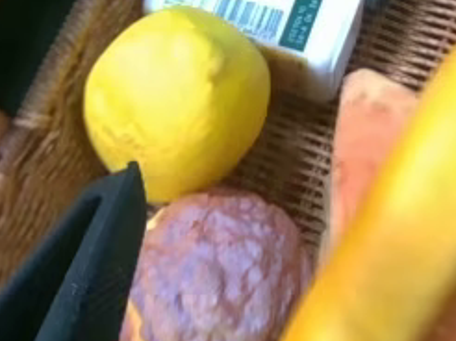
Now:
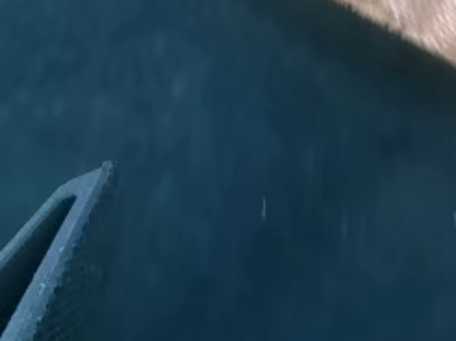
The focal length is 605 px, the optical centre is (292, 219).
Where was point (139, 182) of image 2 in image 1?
out of view
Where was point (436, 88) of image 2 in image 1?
out of view
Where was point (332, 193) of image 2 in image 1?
out of view
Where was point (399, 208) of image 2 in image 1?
out of view
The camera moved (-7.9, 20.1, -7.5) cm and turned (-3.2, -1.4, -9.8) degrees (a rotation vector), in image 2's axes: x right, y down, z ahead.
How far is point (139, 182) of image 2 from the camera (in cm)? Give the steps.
Match in image 1: out of view, so can't triangulate
Estimated depth ≈ 31.0 cm
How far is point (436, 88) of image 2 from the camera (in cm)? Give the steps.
Match in image 1: out of view, so can't triangulate
Estimated depth ≈ 31.3 cm
